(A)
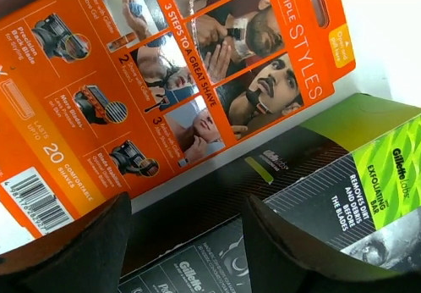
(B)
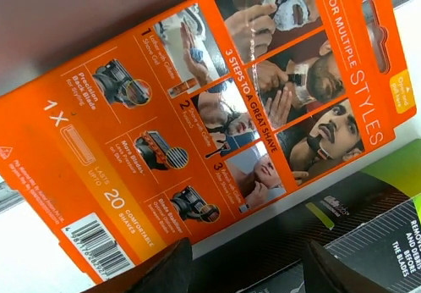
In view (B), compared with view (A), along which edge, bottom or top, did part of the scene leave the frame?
bottom
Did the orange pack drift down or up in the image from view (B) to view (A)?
up
